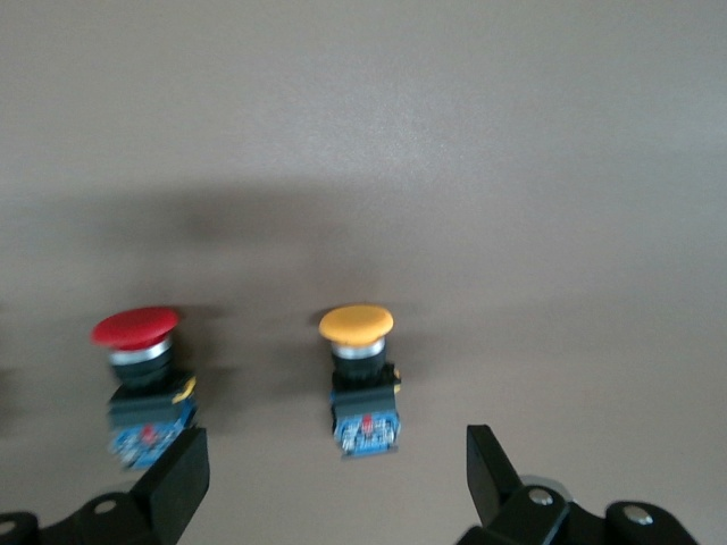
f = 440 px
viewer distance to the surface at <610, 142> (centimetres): 25.1
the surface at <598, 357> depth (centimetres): 28.1
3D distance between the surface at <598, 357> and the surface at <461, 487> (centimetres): 12.4
